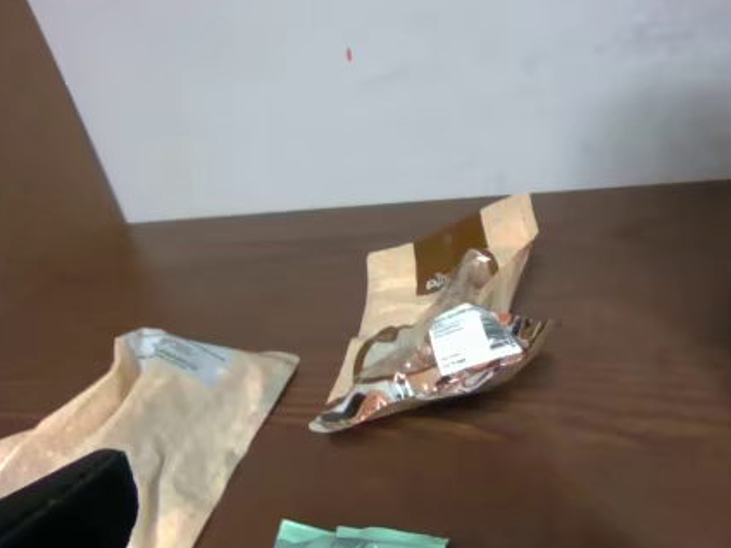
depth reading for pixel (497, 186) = 61.4 centimetres.
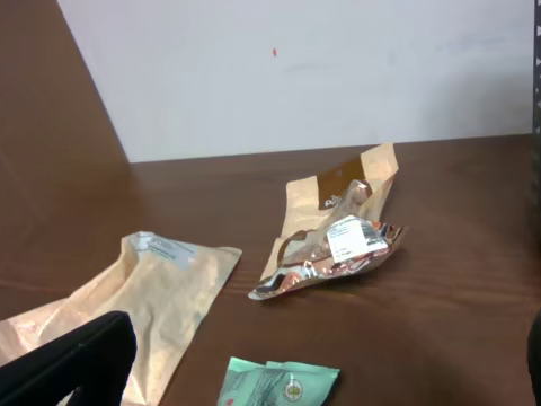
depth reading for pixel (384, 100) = 56.7 centimetres.
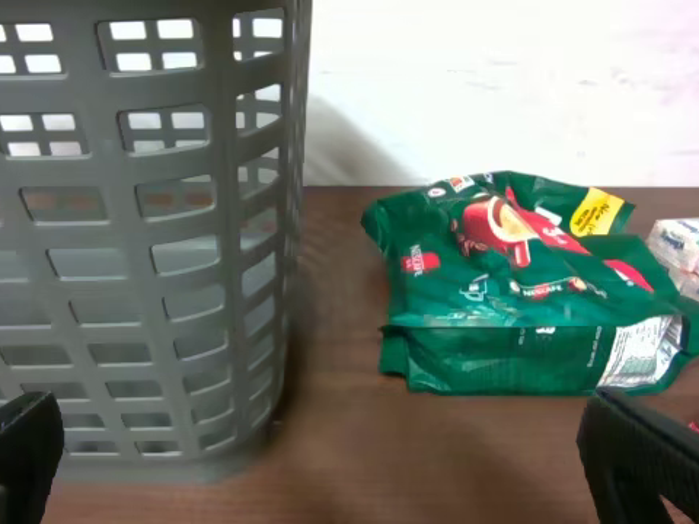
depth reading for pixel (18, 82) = 12.0 centimetres.
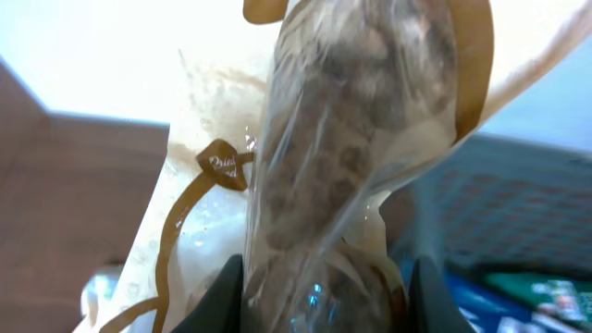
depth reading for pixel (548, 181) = 31.0 centimetres.
